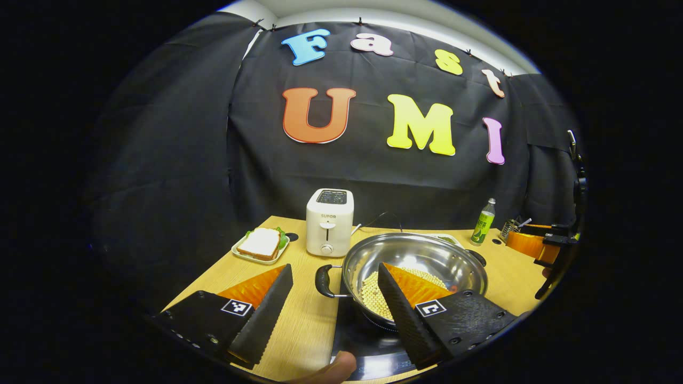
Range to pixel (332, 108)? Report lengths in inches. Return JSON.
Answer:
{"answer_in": 24.6}
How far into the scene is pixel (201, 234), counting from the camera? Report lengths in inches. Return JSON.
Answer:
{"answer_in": 20.2}
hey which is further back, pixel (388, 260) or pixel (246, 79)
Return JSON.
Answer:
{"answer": "pixel (246, 79)"}
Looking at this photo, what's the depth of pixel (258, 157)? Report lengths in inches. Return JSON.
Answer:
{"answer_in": 26.0}
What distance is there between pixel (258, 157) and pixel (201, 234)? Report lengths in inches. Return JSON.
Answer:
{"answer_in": 18.0}
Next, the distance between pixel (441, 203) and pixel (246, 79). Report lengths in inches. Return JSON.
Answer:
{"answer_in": 46.2}
